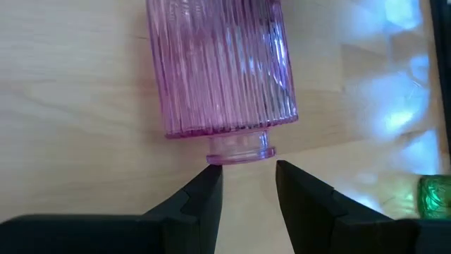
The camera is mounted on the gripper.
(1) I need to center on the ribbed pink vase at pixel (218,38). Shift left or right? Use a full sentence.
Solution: In the photo, the ribbed pink vase at pixel (218,38) is found to the left of the gripper.
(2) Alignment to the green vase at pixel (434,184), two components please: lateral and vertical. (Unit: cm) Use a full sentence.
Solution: Aligning the claw with the green vase at pixel (434,184) in the gripper's frame takes 25.8 cm right and 11.2 cm down.
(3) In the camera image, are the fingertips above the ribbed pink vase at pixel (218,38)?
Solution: No.
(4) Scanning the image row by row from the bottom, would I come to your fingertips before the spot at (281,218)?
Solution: No.
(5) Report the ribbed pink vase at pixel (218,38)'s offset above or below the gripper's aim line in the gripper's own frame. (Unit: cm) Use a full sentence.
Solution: For the arm to point straight at the ribbed pink vase at pixel (218,38), its up/down shift in the gripper's own frame is 5.8 cm up.
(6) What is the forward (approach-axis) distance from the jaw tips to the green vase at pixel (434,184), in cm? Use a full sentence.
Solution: The axial distance from the jaws to the green vase at pixel (434,184) is 15.5 cm.
